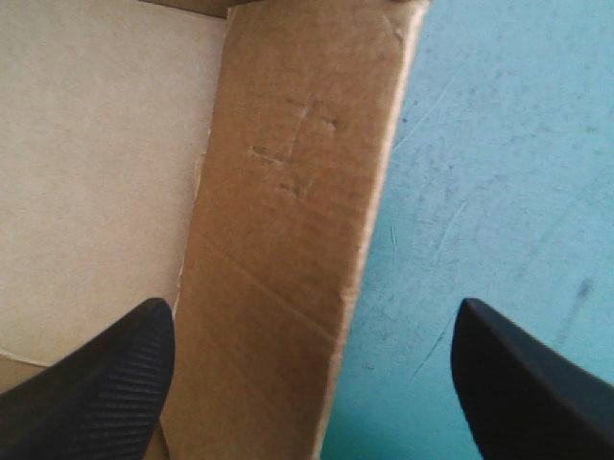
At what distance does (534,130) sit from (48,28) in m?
0.228

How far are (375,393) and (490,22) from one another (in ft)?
0.604

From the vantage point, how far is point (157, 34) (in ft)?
0.714

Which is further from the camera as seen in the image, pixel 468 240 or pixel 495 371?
pixel 468 240

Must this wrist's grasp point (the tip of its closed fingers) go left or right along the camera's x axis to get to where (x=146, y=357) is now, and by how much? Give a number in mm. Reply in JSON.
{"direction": "left", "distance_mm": 36}

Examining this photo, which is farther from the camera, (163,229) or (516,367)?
(163,229)

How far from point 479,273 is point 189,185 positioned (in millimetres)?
144

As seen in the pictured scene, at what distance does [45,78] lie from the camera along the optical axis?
0.713 ft

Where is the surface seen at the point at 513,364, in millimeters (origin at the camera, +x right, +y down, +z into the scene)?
(39, 30, 90)

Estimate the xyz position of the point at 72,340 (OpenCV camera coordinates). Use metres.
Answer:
(-0.110, 0.063, 0.226)

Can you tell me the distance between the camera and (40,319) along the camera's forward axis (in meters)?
0.225

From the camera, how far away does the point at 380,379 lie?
0.762 feet

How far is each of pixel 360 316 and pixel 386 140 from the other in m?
0.139

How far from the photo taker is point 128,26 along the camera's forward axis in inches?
8.54

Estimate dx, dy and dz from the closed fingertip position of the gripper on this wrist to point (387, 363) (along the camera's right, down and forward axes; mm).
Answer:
(38, 44, 109)

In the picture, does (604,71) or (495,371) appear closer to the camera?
(495,371)

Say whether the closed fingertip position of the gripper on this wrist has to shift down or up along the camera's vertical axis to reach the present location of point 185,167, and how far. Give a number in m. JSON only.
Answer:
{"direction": "up", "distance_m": 0.051}

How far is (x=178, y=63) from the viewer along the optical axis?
0.717ft

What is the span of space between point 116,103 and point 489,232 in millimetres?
185

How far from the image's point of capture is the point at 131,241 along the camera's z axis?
0.224 meters

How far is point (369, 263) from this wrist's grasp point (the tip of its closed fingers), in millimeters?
110

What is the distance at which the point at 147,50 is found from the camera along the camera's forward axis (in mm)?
218

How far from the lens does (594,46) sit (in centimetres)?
22.1

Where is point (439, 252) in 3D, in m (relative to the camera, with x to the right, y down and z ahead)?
(0.064, 0.022, 0.228)

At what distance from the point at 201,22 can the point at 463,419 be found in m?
0.227
